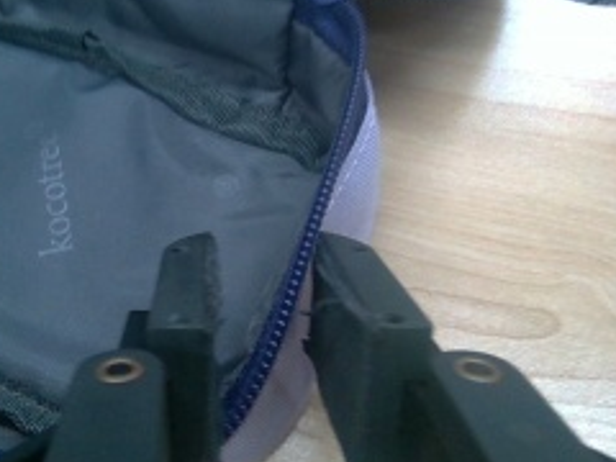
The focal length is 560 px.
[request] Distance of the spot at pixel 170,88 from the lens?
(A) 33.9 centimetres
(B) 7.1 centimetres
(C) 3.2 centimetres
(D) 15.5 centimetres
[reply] D
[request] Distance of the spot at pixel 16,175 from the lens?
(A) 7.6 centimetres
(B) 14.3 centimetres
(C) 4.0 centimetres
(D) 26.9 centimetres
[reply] B
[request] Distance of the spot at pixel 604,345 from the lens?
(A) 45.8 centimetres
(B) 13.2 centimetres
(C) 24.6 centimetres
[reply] B
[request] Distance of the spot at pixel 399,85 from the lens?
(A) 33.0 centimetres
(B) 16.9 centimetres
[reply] B
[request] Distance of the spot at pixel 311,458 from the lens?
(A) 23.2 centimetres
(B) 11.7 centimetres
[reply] B
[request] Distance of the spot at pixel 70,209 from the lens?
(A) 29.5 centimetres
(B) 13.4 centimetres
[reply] B
